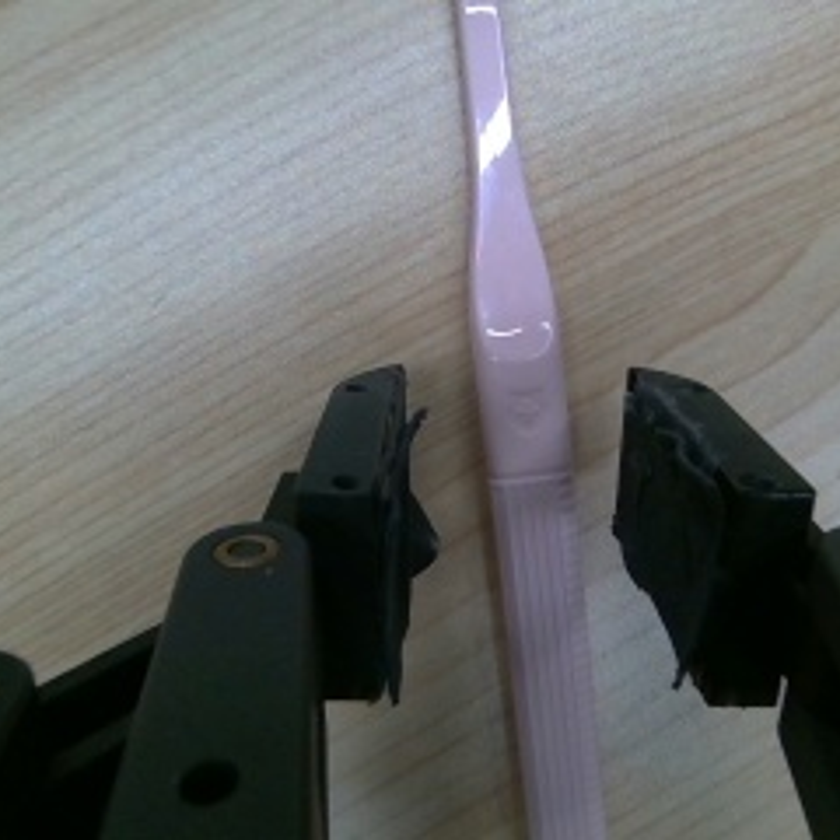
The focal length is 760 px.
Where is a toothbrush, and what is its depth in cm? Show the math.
Location: (516, 323)
Endpoints: (484, 424), (564, 416)
Size in the image = √((564 − 484)² + (424 − 416)²) = 80 px
True size ≈ 1.2 cm
Distance from the camera = focal length × true size / size in the image = 760 × 1.2 / 80 = 11.4 cm
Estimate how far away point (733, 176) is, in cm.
11.1
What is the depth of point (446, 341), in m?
0.111
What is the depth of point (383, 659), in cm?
7.6
